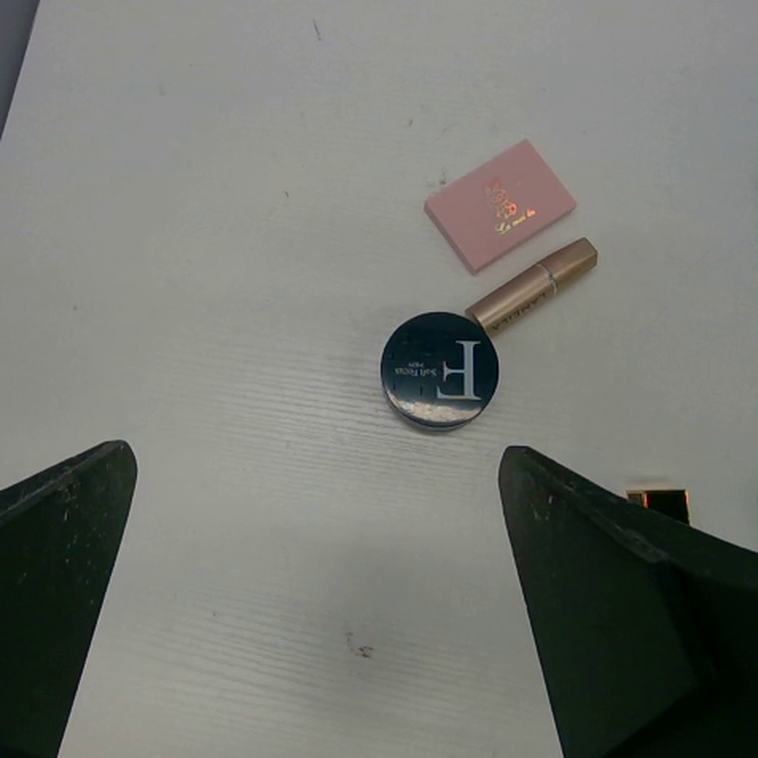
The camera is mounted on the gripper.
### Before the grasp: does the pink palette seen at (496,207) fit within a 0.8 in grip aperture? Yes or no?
No.

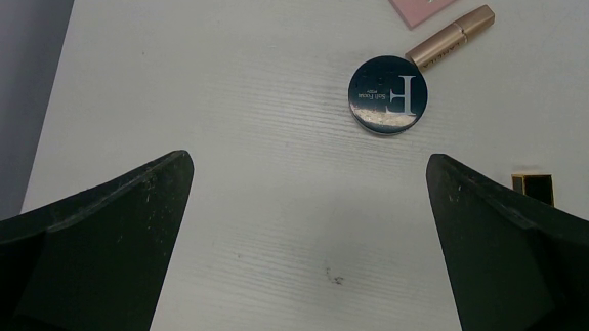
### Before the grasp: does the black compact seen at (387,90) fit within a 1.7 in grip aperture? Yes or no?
No.

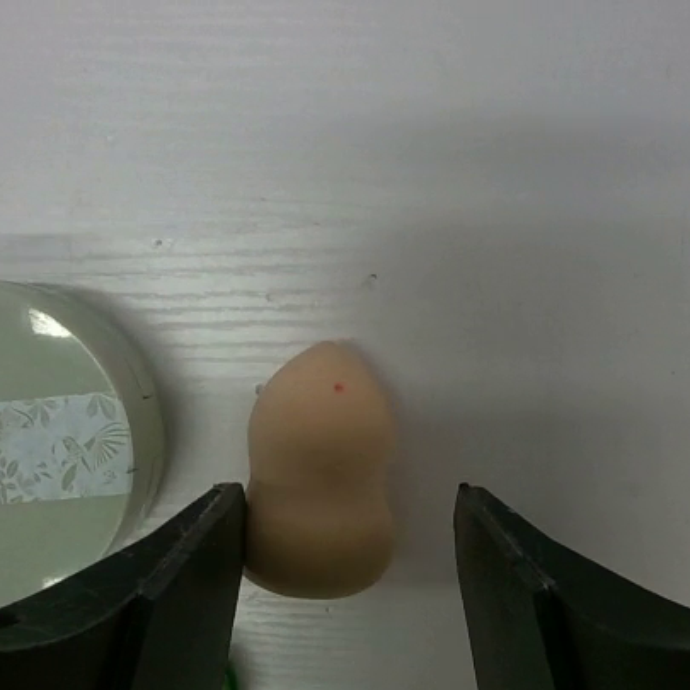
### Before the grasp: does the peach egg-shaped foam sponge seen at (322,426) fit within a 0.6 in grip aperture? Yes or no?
No.

